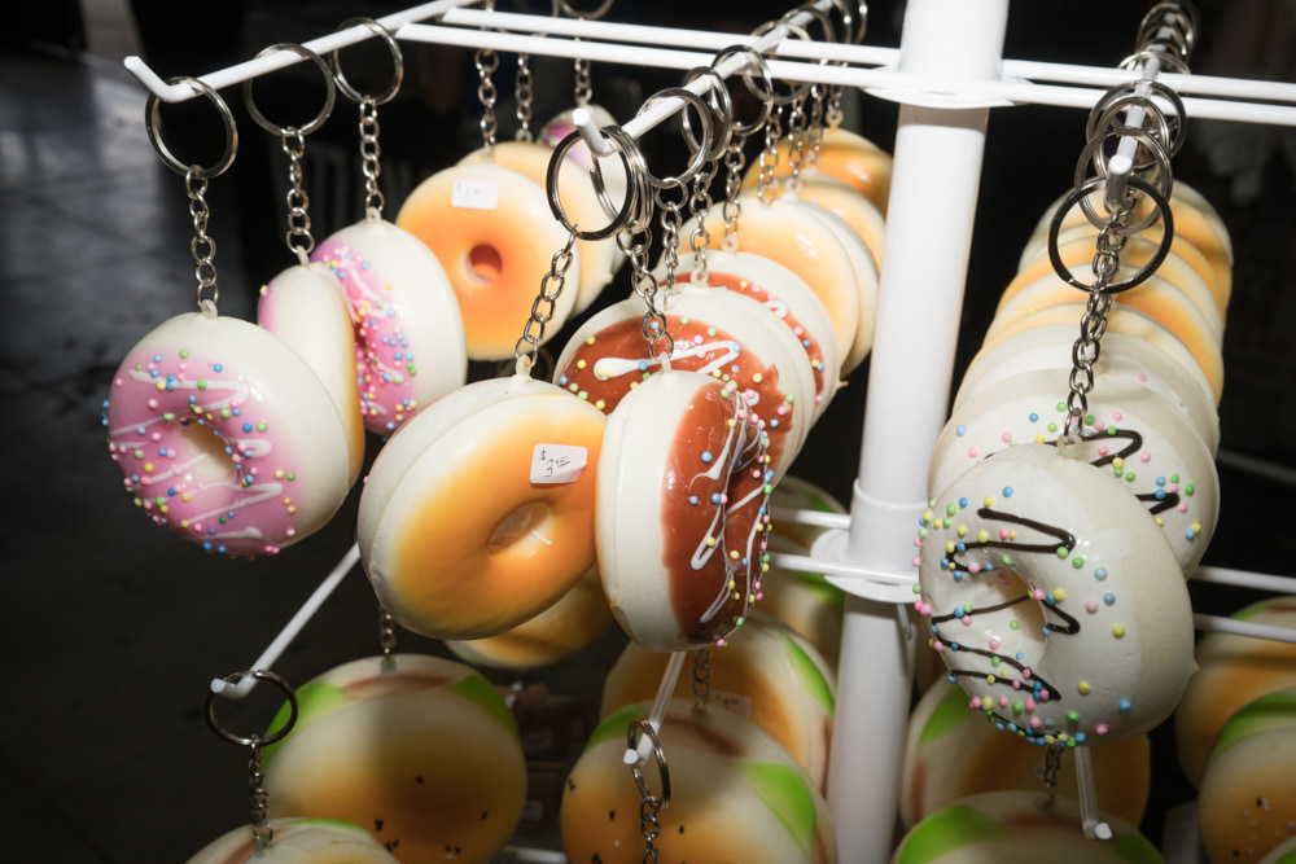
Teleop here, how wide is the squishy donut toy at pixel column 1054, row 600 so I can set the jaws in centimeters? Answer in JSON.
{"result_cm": 7.3}
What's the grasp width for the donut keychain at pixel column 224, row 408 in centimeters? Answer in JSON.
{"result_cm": 6.2}
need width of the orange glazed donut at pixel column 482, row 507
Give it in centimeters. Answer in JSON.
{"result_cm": 7.1}
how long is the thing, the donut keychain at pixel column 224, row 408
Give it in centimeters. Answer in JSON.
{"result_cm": 13.0}
